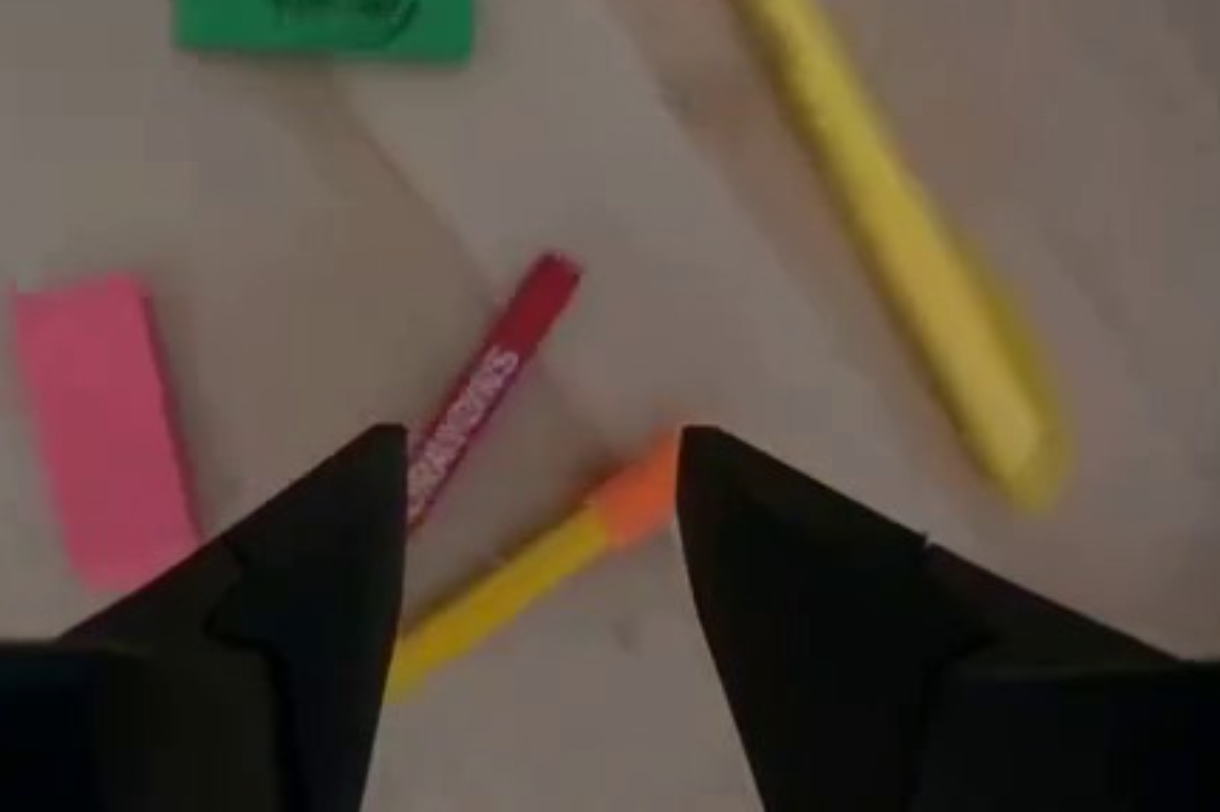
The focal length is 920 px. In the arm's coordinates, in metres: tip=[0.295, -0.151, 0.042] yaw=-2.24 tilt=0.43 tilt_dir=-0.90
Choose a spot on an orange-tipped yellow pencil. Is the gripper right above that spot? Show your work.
Orange-tipped yellow pencil: pixel (624, 510)
Where the gripper would land: (507, 447)
Gap right in the image ≈ 0.019 m
Gap up in the image ≈ -0.011 m
Image right, in the arm's axes = (cos(yaw), sin(yaw)) = (cos(-2.24), sin(-2.24)) = (-0.620, -0.784)
Image up, in the arm's axes = (-sin(yaw), cos(yaw)) = (0.784, -0.620)
Move = gap right × image right + gap up × image up = 0.019 × (-0.620, -0.784) + (-0.011) × (0.784, -0.620) = (-0.020, -0.008) m
Goal = tip + move = (0.295, -0.151) + (-0.020, -0.008) = (0.275, -0.159) m
Length of the move = √((-0.020)² + (-0.008)²) = 0.022 m
Lined up (within 0.02 m)? 0.022 ≥ 0.02, so no
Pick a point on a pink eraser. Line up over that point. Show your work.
Pink eraser: pixel (103, 406)
Where the gripper would land: (507, 447)
Gap right in the image ≈ -0.065 m
Gap up in the image ≈ 0.008 m
Image right, in the arm's axes = (cos(yaw), sin(yaw)) = (cos(-2.24), sin(-2.24)) = (-0.620, -0.784)
Image up, in the arm's axes = (-sin(yaw), cos(yaw)) = (0.784, -0.620)
Move = gap right × image right + gap up × image up = -0.065 × (-0.620, -0.784) + 0.008 × (0.784, -0.620) = (0.047, 0.046) m
Goal = tip + move = (0.295, -0.151) + (0.047, 0.046) = (0.342, -0.105) m
Length of the move = √(0.047² + 0.046²) = 0.066 m
Lined up before the move (within 0.02 m)? 0.066 ≥ 0.02, so no
